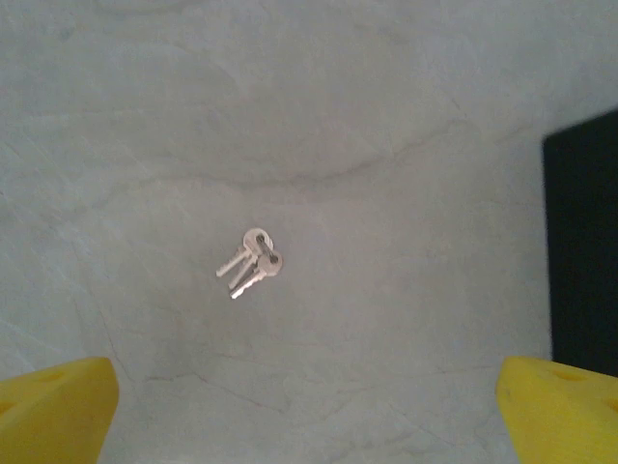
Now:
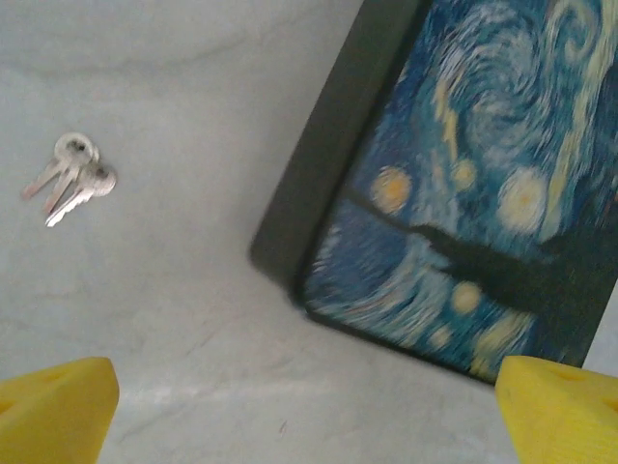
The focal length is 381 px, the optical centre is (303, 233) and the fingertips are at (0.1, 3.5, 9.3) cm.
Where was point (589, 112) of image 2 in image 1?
out of view
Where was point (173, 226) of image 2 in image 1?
[321, 304]
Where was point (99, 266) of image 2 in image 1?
[263, 334]
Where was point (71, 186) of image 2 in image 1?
[251, 268]
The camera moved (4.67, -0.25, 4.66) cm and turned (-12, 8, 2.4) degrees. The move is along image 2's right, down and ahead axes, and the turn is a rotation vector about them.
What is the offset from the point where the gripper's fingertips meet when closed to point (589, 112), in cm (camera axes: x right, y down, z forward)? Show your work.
Match in image 1: out of view, so can't triangulate
Depth ≈ 18.5 cm
Right of the camera ≈ 14.1 cm
Down from the camera ≈ -5.9 cm
From the fingertips = (right, down, depth) - fingertips = (14.1, -5.9, 18.5) - (0.1, 3.5, 9.3) = (14.0, -9.4, 9.2) cm
Between the fingers? no
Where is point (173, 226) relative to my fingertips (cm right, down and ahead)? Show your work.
Match in image 1: (321, 304)
Lens distortion: small
With the camera's turn undone = (321, 304) rotated by (12, -8, -2.4) degrees = (269, 224)
Parallax in x = 269 - 173 = 96 px
Pixels from centre = 269 - 303 = -34 px
Depth = (focal length × move right - pixels from centre × move ahead) / parallax = (381 × 4.67 - (-34) × 4.66) / 96 = (1779.27 - (-158.44)) / 96 = 1937.71 / 96 = 20.2 cm
Right of the camera = (x - centre x) × depth / focal length = (173 - 303) × 20.2 / 381 = -6.9 cm
Down from the camera = (y - centre y) × depth / focal length = (226 - 233) × 20.2 / 381 = -0.4 cm
From the fingertips = (right, down, depth) - fingertips = (-6.9, -0.4, 20.2) - (0.1, 3.5, 9.3) = (-7.0, -3.9, 10.9) cm
Between the fingers? no
